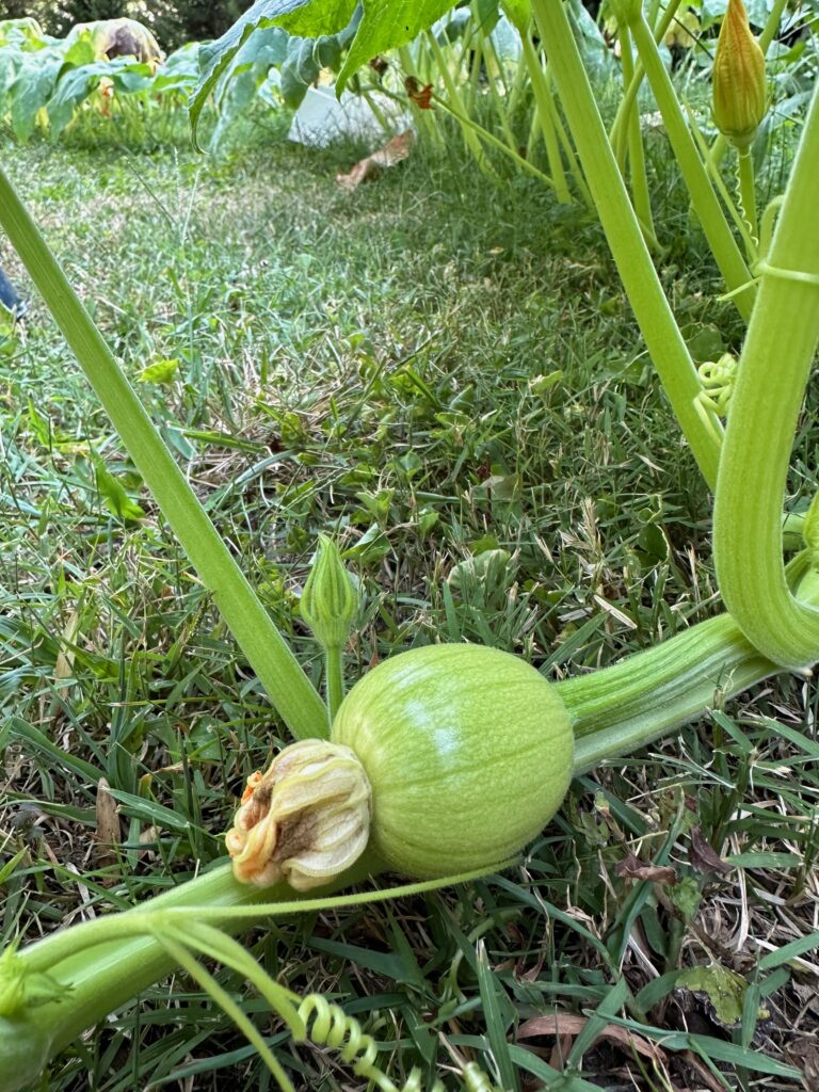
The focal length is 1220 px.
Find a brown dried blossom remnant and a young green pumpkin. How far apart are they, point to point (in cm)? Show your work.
Brown dried blossom remnant: pixel (302, 817), depth ≈ 36.3 cm
Young green pumpkin: pixel (414, 772), depth ≈ 37.1 cm
Gap across the image ≈ 3.5 cm
Depth gap = 37.1 − 36.3 = 0.8 cm
Total distance = √(gap across the image² + depth gap²) = √(3.5² + 0.8²) = 3.6 cm
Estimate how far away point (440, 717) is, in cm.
37.8
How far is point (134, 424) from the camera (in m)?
0.43
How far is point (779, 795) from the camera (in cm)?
43.1
